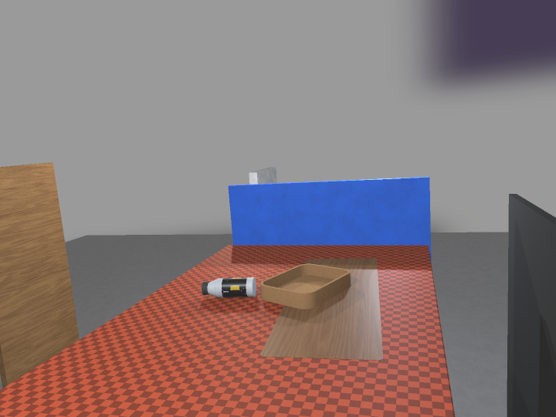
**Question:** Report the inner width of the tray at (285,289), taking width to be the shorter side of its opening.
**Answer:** 13.6 centimeters

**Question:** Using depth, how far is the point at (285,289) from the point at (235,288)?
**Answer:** 12.5 centimeters

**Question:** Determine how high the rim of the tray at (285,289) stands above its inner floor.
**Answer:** 2.9 centimeters

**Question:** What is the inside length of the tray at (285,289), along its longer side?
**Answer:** 17.8 centimeters

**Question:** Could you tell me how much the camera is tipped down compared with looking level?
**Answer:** 9°

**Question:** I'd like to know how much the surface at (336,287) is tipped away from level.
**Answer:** 90°

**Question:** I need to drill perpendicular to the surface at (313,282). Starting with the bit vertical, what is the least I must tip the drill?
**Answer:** 0°

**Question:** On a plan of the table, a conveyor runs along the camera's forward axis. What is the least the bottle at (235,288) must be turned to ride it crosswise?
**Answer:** 7°

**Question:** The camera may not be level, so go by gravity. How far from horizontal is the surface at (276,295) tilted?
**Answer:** 90°

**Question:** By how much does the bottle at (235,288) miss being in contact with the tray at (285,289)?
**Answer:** 1.7 centimeters

